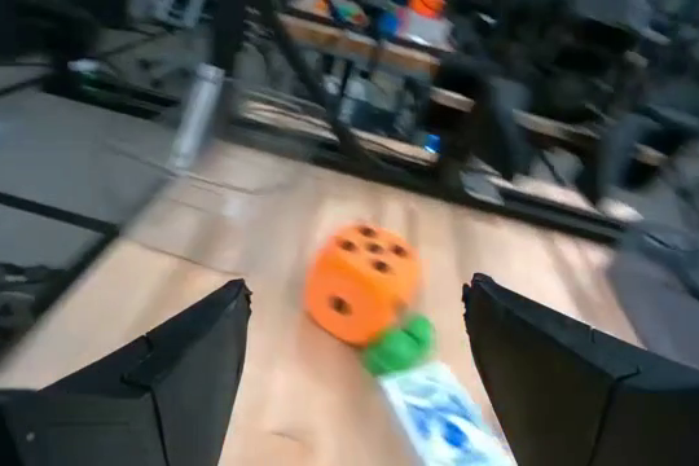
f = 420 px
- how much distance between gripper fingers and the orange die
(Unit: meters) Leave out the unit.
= 0.236
